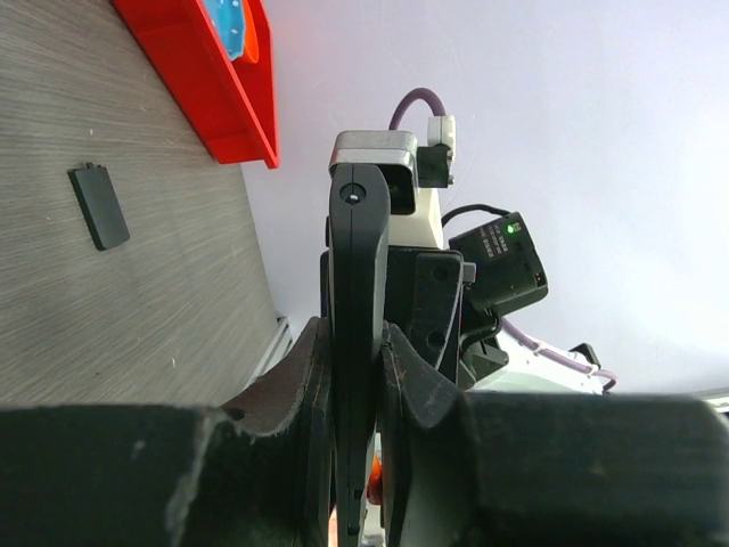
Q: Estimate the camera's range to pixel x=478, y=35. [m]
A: Approximately 0.696 metres.
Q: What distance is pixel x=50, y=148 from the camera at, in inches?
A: About 11.0 inches.
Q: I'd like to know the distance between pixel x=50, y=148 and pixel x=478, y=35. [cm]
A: Around 63.5 centimetres.
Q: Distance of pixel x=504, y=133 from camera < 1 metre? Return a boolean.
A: True
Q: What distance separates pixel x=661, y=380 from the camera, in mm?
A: I'd estimate 816 millimetres.
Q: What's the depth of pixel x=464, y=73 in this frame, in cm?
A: Roughly 70.9 centimetres.
